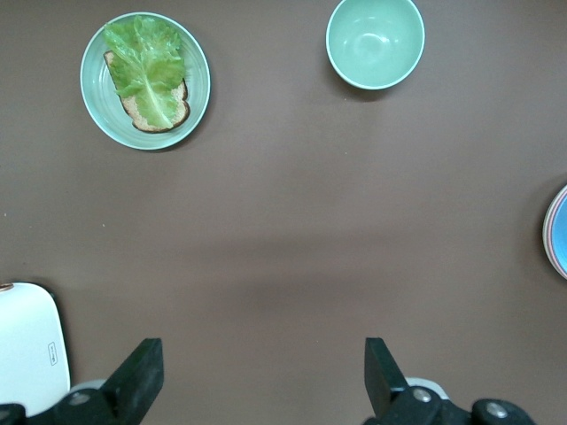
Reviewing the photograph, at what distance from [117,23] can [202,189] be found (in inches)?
10.79

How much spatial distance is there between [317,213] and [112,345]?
16.87 inches

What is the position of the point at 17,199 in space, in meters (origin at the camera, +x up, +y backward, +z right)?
(0.028, -0.571, -0.451)

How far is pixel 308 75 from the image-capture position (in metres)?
0.527

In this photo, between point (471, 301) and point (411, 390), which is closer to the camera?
point (411, 390)

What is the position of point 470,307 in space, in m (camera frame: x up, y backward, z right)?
(-0.153, -0.570, 0.308)

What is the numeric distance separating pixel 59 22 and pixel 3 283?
1.459 ft

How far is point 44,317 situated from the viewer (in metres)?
0.557

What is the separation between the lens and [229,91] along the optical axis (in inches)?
21.04

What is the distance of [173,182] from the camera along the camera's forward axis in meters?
0.558

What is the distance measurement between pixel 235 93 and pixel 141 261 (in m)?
0.318

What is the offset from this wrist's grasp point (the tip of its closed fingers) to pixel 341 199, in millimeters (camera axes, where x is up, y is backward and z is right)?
(89, -387, 99)

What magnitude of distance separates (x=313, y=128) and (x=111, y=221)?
36.7cm

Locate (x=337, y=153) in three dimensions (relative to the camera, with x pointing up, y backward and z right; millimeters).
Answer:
(99, -542, 80)

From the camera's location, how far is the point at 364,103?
20.86 inches

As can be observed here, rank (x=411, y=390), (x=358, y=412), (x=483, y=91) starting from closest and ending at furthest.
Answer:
(x=411, y=390) → (x=483, y=91) → (x=358, y=412)

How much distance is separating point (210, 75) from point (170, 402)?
0.568 meters

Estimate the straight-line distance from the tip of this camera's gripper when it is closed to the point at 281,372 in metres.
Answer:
0.482

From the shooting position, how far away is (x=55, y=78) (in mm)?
541

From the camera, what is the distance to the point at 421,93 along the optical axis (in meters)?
0.525

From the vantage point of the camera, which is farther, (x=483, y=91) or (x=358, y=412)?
(x=358, y=412)

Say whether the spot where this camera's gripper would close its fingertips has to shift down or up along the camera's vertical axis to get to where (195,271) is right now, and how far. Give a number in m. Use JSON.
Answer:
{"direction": "down", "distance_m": 0.030}

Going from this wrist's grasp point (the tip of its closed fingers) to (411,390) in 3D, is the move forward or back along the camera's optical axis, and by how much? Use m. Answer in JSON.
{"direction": "back", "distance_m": 0.057}

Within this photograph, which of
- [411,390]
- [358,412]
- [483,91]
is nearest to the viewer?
[411,390]

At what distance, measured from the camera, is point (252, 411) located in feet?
2.001

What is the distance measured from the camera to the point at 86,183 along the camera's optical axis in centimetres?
56.3
